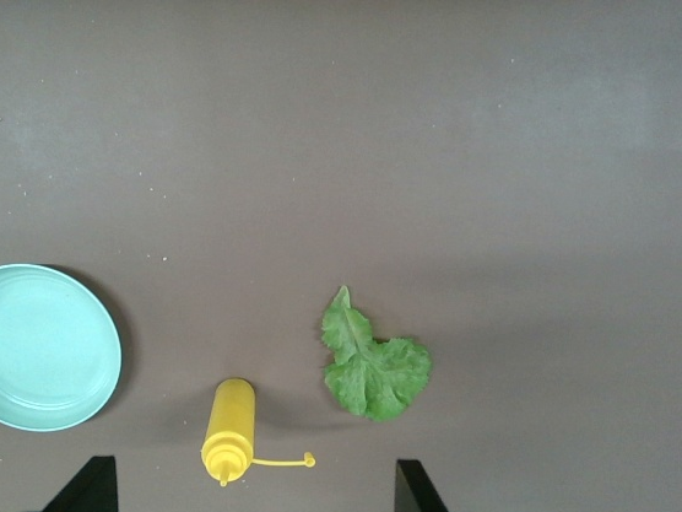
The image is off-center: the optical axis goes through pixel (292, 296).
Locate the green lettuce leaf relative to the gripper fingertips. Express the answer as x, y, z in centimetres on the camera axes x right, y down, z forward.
(10.5, 2.0, 39.0)

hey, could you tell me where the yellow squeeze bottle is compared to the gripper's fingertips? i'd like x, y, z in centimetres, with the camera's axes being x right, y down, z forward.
(-4.9, 6.6, 28.8)

